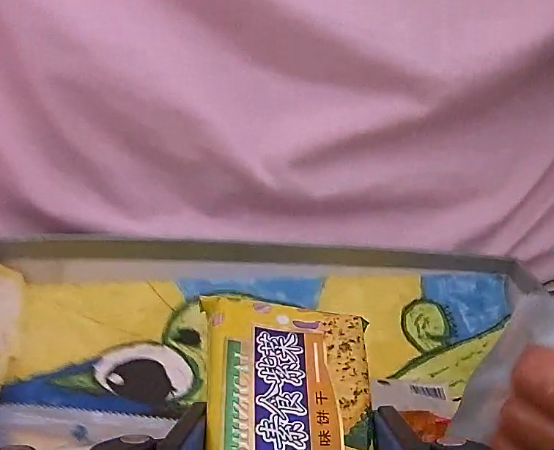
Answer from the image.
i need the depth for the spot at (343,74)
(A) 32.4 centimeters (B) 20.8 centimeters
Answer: A
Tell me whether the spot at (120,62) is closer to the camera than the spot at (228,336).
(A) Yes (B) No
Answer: B
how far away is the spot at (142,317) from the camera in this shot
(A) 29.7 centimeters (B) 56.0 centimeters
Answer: A
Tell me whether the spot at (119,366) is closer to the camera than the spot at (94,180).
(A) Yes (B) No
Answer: A
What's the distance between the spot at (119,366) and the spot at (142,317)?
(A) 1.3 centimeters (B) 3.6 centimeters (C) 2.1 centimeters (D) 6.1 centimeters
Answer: B
